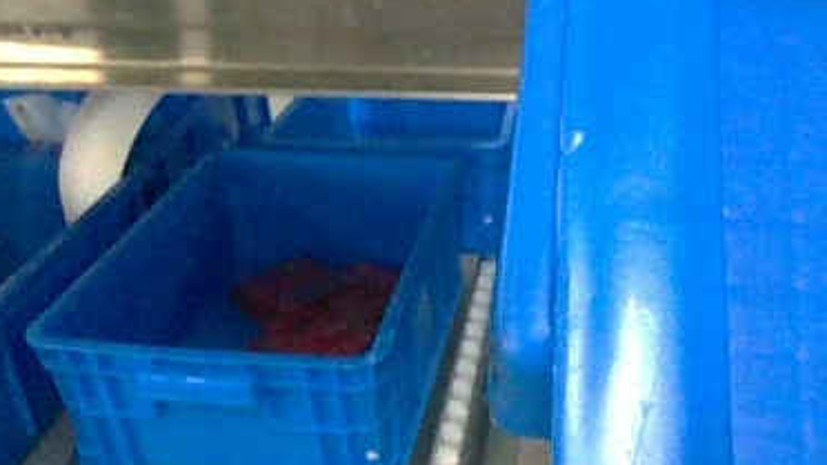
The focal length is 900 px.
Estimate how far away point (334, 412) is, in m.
0.804
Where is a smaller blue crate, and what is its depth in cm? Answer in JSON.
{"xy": [163, 388], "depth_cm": 79.7}
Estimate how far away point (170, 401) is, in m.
0.818
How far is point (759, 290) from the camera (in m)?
0.249
